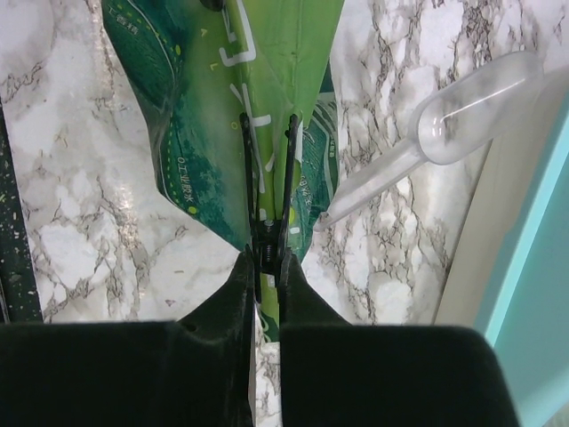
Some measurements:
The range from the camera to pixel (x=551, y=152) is 25.0 cm.
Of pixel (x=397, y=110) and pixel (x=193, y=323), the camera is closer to pixel (x=193, y=323).
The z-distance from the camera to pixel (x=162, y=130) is 18.6 cm.
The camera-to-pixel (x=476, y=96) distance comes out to 32.2 cm.
